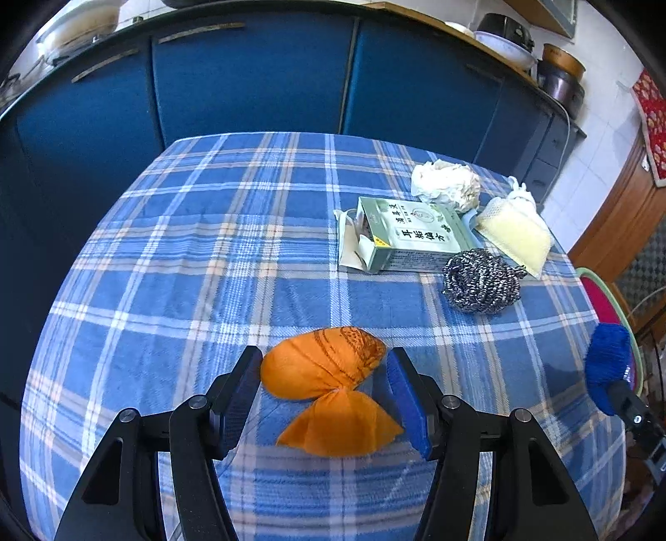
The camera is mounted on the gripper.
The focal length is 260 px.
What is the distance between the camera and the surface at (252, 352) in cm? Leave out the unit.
10.7
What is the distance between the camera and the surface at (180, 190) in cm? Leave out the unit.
22.2
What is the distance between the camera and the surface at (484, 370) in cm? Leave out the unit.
13.7
